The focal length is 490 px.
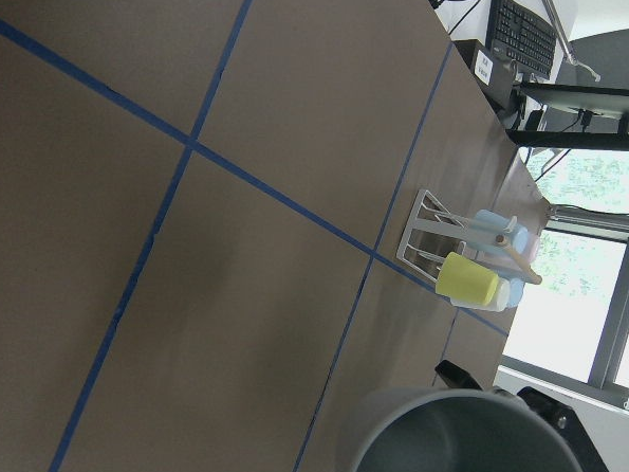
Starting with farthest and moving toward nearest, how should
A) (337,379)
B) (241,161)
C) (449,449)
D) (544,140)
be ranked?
(544,140) > (337,379) > (241,161) > (449,449)

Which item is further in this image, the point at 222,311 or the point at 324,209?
the point at 324,209

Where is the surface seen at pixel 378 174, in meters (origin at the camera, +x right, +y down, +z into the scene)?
(0.101, -0.097, 0.776)

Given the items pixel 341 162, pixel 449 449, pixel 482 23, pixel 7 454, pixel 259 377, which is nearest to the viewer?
pixel 449 449

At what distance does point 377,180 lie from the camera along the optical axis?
776mm

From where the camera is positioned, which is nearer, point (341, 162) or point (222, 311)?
point (222, 311)

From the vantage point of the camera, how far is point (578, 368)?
99.20 inches

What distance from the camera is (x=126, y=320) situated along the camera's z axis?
19.37 inches

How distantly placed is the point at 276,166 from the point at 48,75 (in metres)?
0.273

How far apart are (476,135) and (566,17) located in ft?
2.811

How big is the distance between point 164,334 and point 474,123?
29.17 inches

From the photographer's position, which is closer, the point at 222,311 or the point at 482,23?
the point at 222,311

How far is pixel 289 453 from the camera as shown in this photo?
2.416ft

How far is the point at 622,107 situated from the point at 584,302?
6.141ft

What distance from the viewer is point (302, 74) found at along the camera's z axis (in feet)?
2.009

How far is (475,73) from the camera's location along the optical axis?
1.026m

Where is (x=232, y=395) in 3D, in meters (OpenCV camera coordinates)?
(-0.105, 0.203, 0.623)

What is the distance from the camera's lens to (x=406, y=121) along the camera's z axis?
2.636 ft

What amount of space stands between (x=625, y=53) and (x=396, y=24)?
161.1 centimetres

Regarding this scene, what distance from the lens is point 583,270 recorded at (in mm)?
2659

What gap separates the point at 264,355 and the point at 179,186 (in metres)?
0.267

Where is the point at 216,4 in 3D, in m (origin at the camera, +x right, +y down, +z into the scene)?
(-0.100, -0.235, 0.504)

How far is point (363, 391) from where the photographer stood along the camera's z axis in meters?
0.863
